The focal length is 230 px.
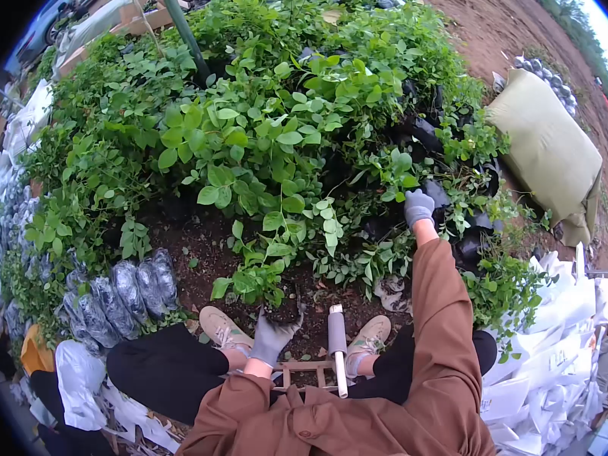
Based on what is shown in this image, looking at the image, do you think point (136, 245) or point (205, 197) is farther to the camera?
point (136, 245)

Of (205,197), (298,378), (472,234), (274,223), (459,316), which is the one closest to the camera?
(459,316)

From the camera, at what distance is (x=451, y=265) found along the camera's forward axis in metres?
0.361

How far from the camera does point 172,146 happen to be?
0.296m

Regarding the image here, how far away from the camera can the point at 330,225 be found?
506 millimetres

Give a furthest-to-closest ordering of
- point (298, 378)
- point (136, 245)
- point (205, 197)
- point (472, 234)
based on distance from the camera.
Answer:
point (298, 378), point (472, 234), point (136, 245), point (205, 197)

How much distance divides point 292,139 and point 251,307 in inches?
19.60

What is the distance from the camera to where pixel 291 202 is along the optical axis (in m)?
0.470

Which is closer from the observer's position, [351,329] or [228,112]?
[228,112]

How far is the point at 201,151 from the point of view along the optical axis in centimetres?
43.3

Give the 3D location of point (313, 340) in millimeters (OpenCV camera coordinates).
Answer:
(26, 356, 678)

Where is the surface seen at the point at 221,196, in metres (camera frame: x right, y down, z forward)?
(-0.158, -0.060, 0.426)

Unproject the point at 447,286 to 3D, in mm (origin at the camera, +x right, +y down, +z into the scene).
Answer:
(233, 95, 322)

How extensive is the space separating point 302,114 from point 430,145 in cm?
45.0

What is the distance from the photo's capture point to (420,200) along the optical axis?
553 mm

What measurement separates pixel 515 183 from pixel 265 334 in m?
1.420

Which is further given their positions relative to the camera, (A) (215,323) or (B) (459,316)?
(A) (215,323)

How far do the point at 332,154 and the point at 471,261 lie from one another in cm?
56.2

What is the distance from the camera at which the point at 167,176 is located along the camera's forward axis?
622mm

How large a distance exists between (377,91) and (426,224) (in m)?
0.319

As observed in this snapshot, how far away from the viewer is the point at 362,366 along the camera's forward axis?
0.552m

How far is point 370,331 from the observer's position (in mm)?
654

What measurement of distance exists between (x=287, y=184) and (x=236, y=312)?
17.28 inches
